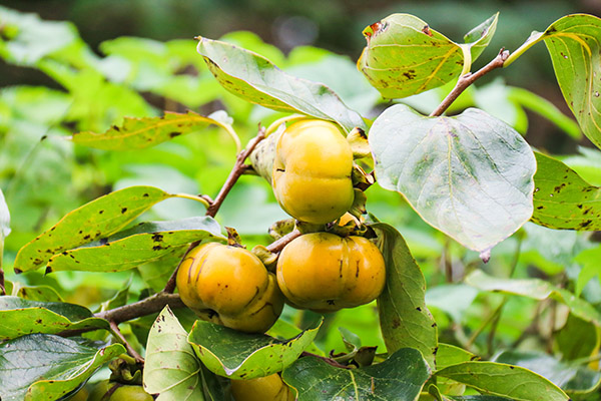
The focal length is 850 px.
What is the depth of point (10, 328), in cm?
40.8
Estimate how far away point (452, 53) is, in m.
0.442
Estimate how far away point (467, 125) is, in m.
0.402
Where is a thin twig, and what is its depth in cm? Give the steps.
Location: (219, 198)
Edge pixels: (165, 291), (261, 126)
Span in pixels = sqrt((261 - 165)^2 + (291 - 126)^2) = 191 px
Physical span ≈ 10.5 cm
Depth = focal length * physical span / span in pixels = 850 * 10.5 / 191 = 46.7 cm
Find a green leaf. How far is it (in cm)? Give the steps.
Location: (136, 245)
Edge pixels: (46, 269), (218, 225)
Span in pixels = sqrt((218 - 46)^2 + (269 - 225)^2) = 178 px
Physical span ≈ 9.0 cm
Depth = focal length * physical span / span in pixels = 850 * 9.0 / 178 = 43.0 cm
